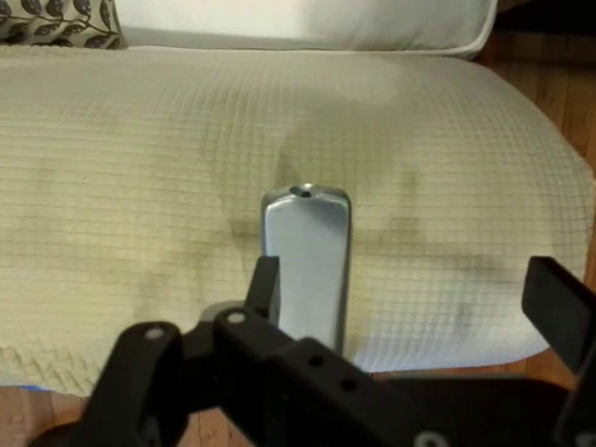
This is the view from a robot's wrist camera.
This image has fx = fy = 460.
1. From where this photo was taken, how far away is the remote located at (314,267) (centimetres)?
Approximately 23.7 centimeters.
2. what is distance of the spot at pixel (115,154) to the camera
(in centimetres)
About 26.8 centimeters from the camera.
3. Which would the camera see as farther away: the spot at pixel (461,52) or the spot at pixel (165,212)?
It would be the spot at pixel (461,52).
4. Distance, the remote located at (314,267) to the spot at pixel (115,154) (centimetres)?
It comes to 13.4 centimeters.
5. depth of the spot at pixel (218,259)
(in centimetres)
It's 26.3 centimeters away.
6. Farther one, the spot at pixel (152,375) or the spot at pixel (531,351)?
It's the spot at pixel (531,351).
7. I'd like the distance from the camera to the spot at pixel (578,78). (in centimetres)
Approximately 88.0 centimeters.
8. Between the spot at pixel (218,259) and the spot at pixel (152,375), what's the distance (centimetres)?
About 17.0 centimeters apart.
